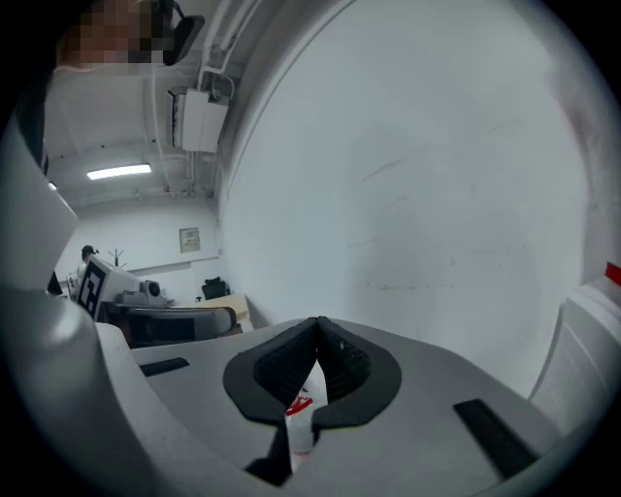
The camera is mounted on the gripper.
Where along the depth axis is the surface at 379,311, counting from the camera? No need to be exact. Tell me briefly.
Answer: It's 38 centimetres away.
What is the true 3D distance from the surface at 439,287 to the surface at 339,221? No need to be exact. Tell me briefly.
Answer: I get 33 centimetres.
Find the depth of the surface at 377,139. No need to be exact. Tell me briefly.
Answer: 31 centimetres.
